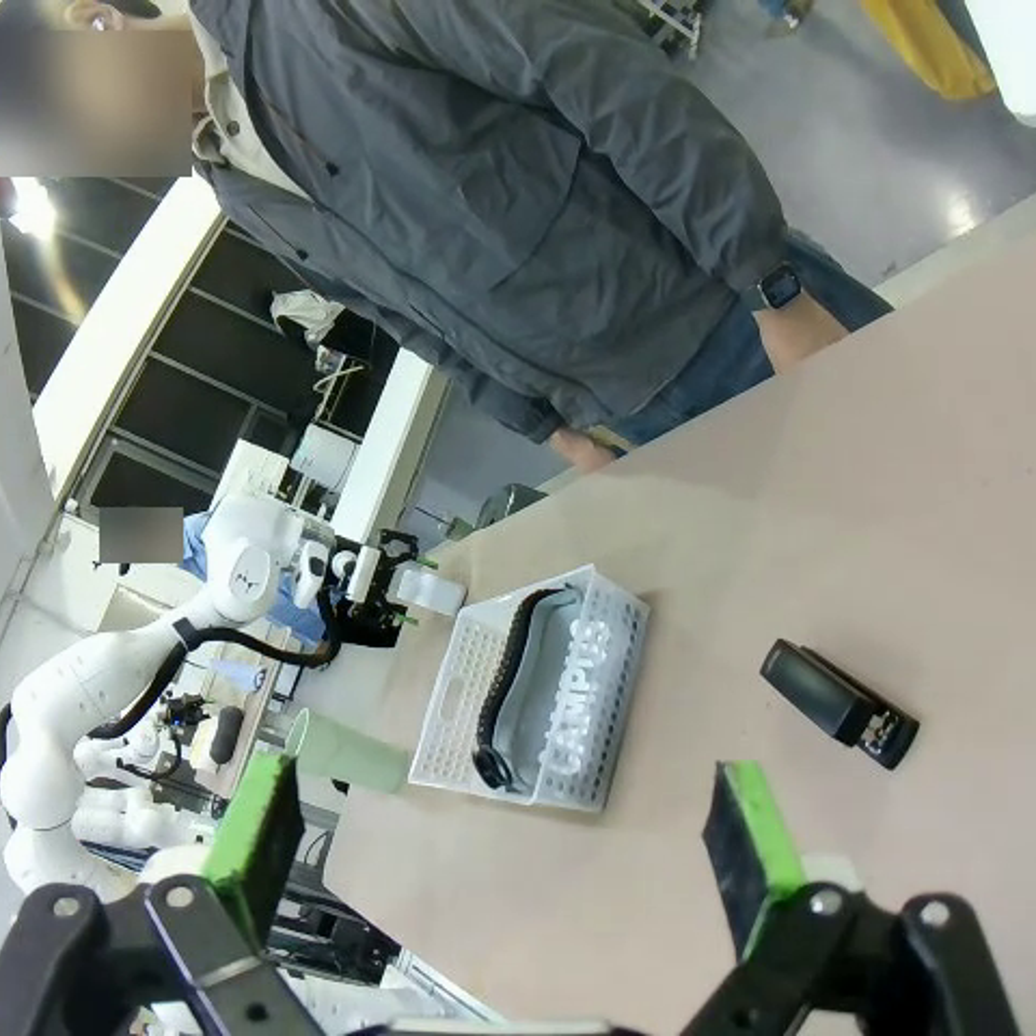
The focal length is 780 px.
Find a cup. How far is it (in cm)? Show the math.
Pixel: (344, 756)
Edges: (289, 735), (405, 782)
Size in the image = sqrt((405 - 289)^2 + (782 - 735)^2) = 125 px
Real size: about 17.1 cm
Depth = focal length * real size / size in the image = 780 * 17.1 / 125 = 106.7 cm
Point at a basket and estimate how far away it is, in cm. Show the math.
Pixel: (568, 696)
Edges: (504, 801), (559, 574)
Size in the image = sqrt((559 - 504)^2 + (801 - 574)^2) = 234 px
Real size: about 21.2 cm
Depth = focal length * real size / size in the image = 780 * 21.2 / 234 = 70.7 cm
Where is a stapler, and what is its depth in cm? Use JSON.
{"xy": [838, 704], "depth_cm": 39.6}
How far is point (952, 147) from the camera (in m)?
1.571
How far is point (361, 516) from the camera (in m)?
2.055
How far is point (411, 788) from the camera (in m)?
1.017
